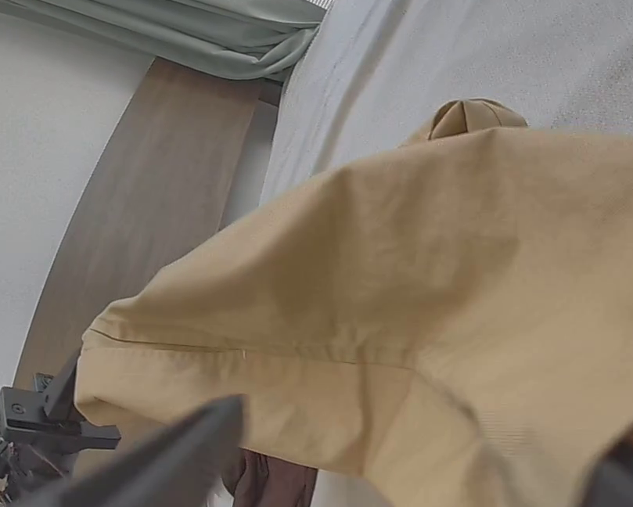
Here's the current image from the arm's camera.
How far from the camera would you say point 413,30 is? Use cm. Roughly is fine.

43

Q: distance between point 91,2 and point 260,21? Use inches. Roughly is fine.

22

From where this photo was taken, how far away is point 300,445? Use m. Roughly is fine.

0.23

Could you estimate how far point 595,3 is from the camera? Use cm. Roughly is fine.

17

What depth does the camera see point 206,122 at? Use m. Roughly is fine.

1.26

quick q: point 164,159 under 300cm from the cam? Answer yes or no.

yes

